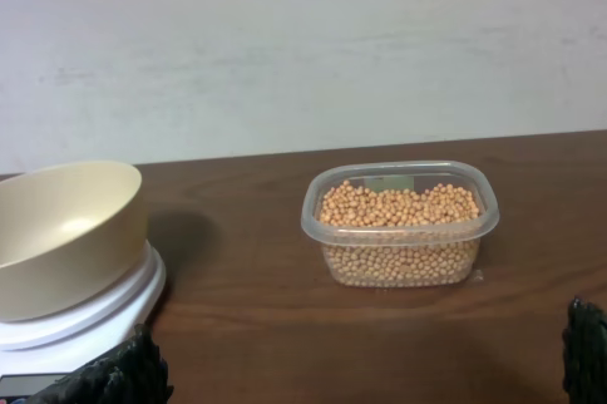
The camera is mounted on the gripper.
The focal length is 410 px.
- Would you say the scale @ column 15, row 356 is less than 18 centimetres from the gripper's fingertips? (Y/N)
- N
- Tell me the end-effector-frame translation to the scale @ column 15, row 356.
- 24.4 centimetres to the left, then 14.7 centimetres down, then 14.9 centimetres forward
